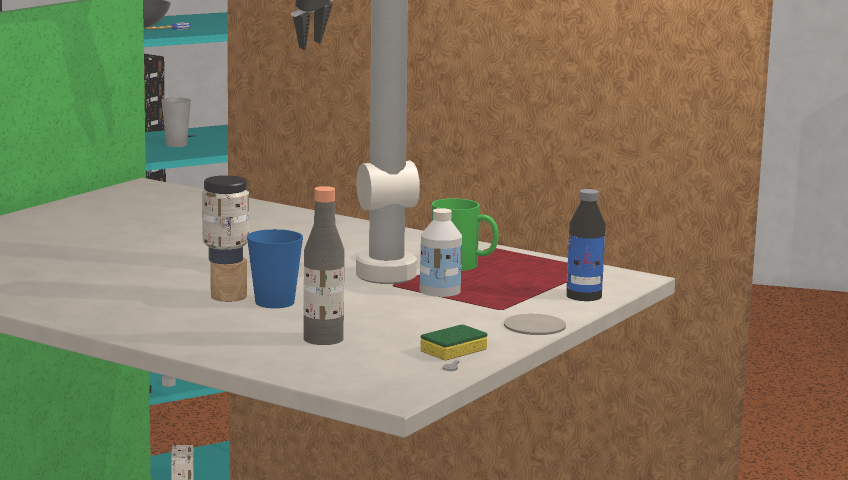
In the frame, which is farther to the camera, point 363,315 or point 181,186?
point 181,186

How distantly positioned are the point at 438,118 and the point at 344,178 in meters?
0.276

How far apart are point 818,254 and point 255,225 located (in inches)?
135.98

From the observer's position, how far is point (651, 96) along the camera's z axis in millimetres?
3381

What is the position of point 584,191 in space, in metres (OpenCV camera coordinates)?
(0.258, -0.078, 2.927)

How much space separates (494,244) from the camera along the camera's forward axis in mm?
3098

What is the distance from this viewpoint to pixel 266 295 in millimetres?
2864

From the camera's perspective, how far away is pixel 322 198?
2.658 meters

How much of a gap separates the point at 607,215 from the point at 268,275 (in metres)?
0.874

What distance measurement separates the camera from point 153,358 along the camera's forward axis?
264.3 cm

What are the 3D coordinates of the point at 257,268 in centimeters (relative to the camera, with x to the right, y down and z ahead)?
(-26.1, 4.5, 285.5)

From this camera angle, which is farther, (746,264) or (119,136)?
(119,136)

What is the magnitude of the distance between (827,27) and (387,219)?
11.630ft

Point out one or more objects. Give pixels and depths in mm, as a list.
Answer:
- cup (274, 266): 2843 mm
- cylinder (229, 281): 2890 mm

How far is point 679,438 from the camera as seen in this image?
349.9cm

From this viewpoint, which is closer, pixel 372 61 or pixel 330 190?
pixel 330 190

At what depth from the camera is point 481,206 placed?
3636 millimetres

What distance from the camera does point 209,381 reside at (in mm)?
2592
